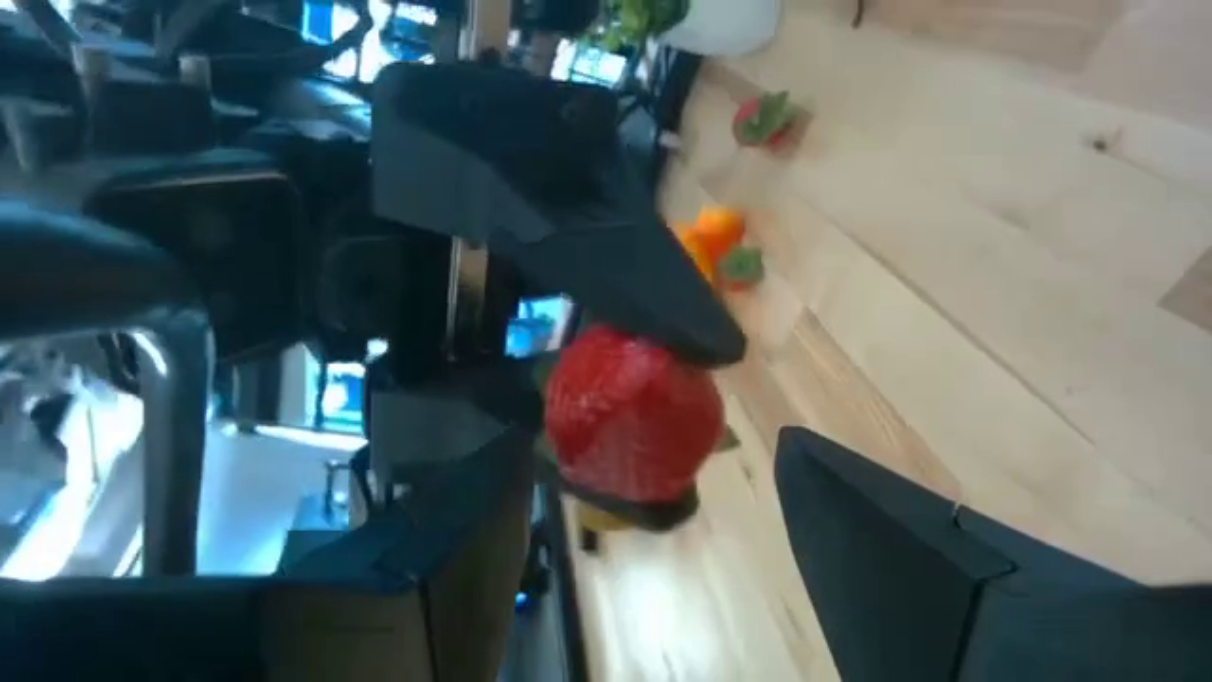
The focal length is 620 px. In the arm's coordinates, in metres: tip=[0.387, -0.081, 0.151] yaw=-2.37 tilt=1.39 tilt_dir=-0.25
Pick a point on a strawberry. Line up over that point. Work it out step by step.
Strawberry: at (635, 417)
Where the gripper would land: (666, 454)
Error right in the picture ≈ 0.008 m (measured in the arm's xy plane; from this camera angle, the point appears left of the landing spot)
Error up in the picture ≈ 0.002 m
Picture right, in the arm's axes = (cos(yaw), sin(yaw)) = (cos(-2.37), sin(-2.37)) = (-0.717, -0.697)
Picture up, in the arm's axes = (-sin(yaw), cos(yaw)) = (0.697, -0.717)
Move = error right × picture right + error up × picture up = 0.008 × (-0.717, -0.697) + 0.002 × (0.697, -0.717) = (-0.004, -0.007) m
Target = tip + move = (0.387, -0.081) + (-0.004, -0.007) = (0.383, -0.088) m
Length of the move = √((-0.004)² + (-0.007)²) = 0.008 m
Already lined up (within 0.02 m)? 0.008 < 0.02, so yes
